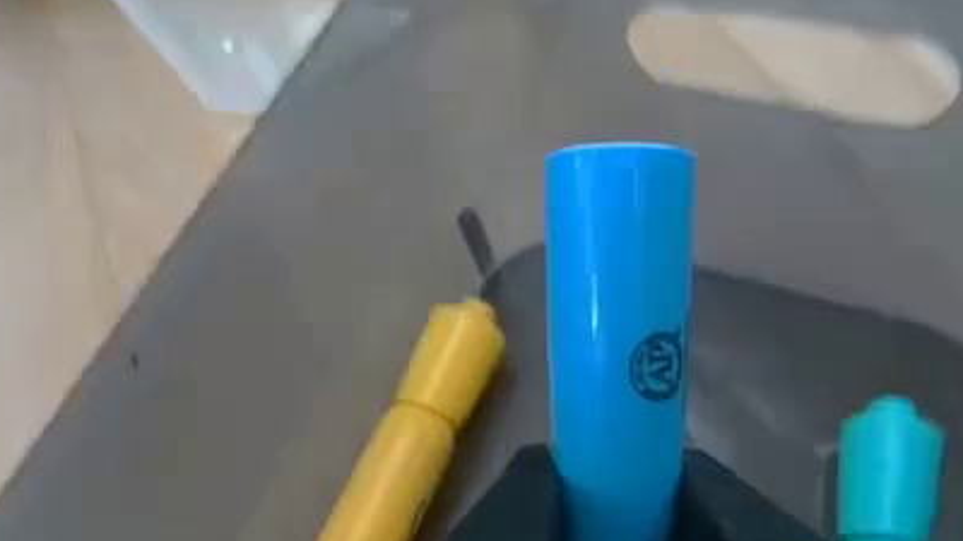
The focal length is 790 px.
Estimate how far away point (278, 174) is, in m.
0.127
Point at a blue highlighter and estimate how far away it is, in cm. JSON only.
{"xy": [619, 395], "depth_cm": 8.8}
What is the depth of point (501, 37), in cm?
15.0
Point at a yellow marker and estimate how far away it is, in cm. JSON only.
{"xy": [396, 458], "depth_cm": 16.0}
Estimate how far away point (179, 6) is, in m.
0.264
